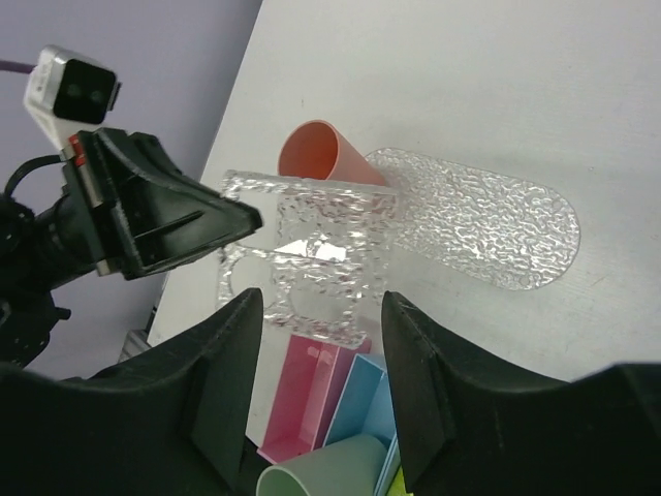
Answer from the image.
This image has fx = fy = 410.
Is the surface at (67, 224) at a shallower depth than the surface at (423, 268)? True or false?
True
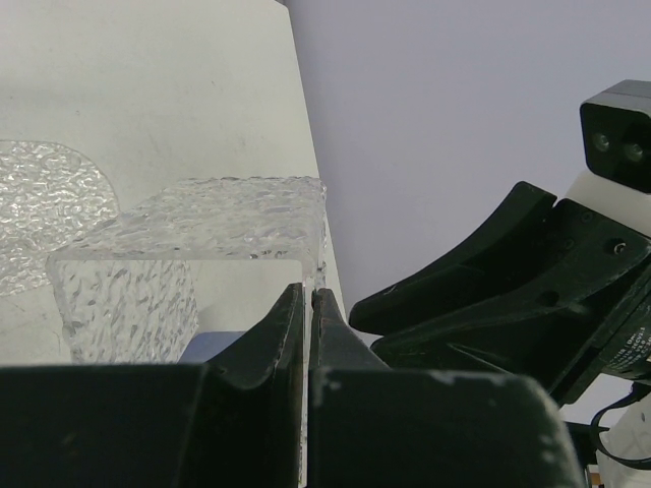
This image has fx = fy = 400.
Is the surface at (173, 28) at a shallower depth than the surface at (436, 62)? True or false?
True
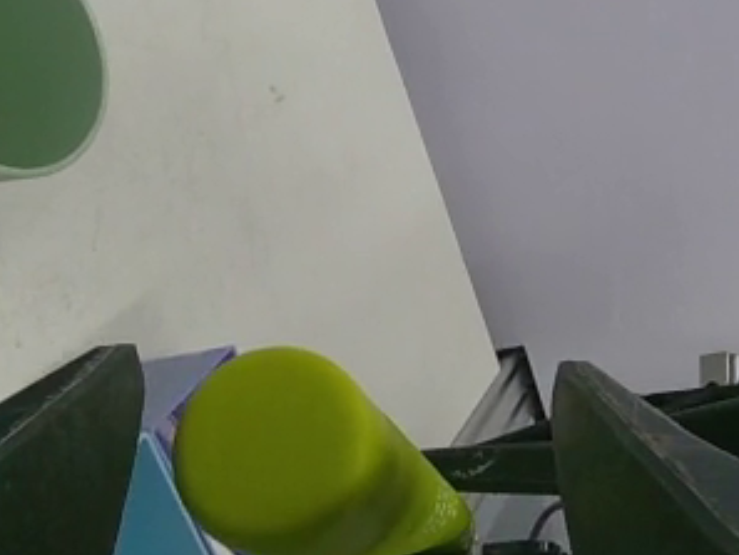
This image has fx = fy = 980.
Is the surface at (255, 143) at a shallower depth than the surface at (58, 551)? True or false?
False
